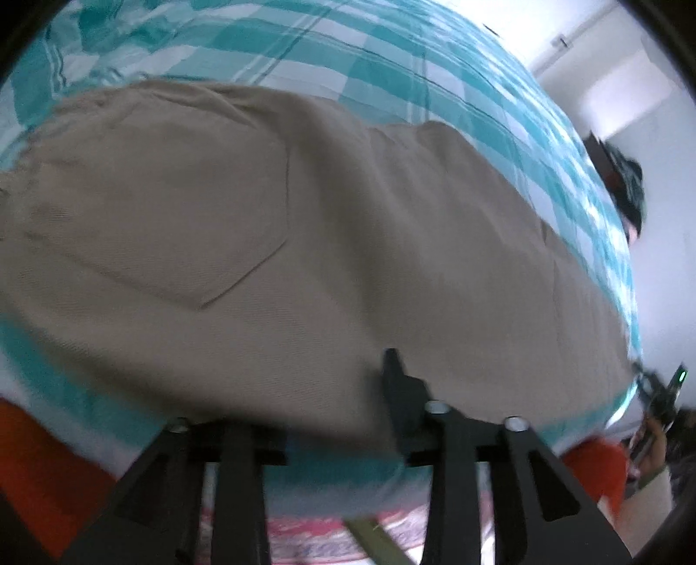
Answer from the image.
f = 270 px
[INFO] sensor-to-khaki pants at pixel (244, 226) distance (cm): 12.1
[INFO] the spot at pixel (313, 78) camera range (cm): 19.7
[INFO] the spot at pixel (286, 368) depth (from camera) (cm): 10.5
